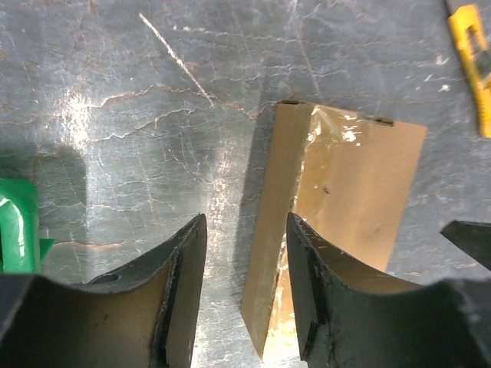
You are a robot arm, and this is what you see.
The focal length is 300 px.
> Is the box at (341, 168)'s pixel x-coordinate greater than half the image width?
Yes
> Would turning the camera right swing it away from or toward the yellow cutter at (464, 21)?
Toward
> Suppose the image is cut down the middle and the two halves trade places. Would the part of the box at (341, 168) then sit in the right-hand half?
No
